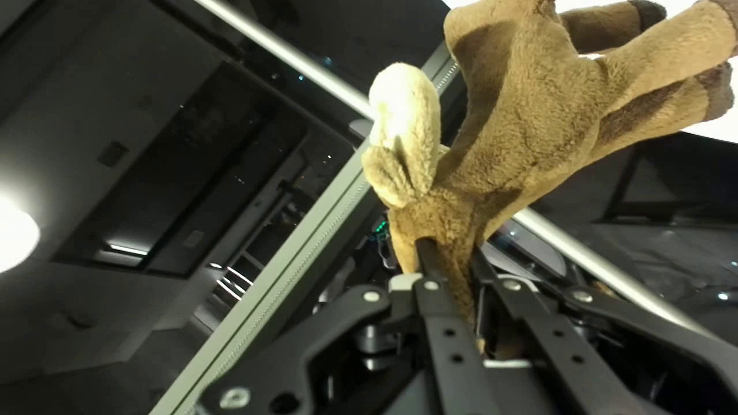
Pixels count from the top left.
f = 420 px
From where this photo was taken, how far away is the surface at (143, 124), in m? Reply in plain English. The depth of the surface at (143, 124) is 3.147m.
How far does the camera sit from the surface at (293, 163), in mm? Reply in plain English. Relative to the camera, the surface at (293, 163) sits at a depth of 4072mm.
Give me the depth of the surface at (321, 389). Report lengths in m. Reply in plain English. The surface at (321, 389) sits 0.098m from the camera.
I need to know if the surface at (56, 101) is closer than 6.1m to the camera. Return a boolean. true
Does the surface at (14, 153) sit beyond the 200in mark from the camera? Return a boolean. false
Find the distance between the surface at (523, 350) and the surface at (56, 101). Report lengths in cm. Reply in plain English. The Euclidean distance from the surface at (523, 350) to the surface at (56, 101) measures 347.3cm.
